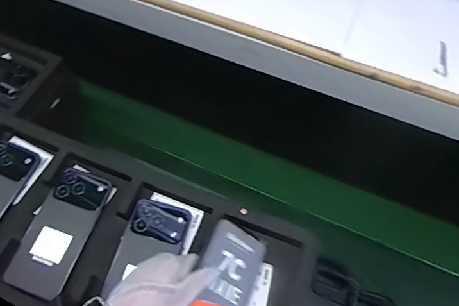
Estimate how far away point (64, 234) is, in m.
0.49
